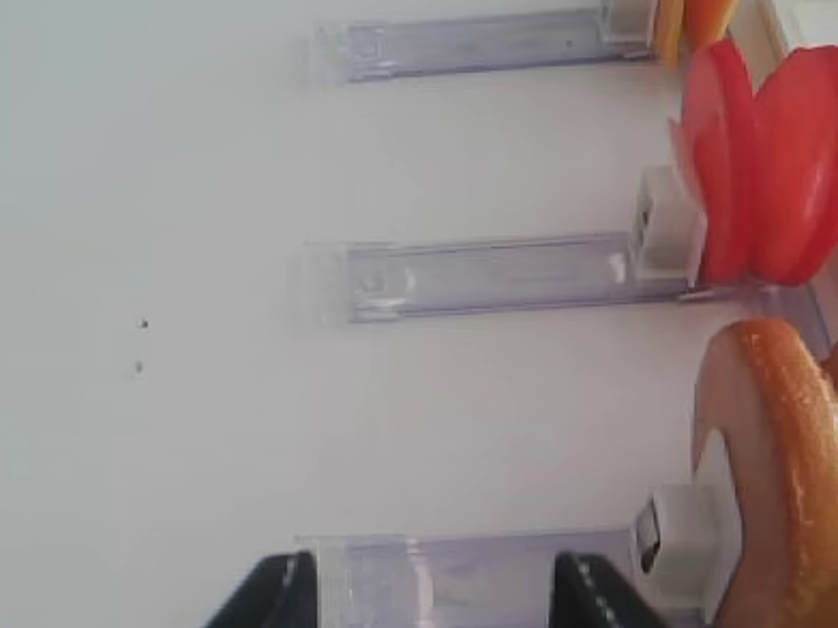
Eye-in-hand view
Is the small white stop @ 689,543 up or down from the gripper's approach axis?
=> down
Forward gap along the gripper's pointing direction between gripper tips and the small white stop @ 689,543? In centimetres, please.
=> 14.8 cm
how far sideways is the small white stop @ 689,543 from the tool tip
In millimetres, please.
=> right by 73 mm
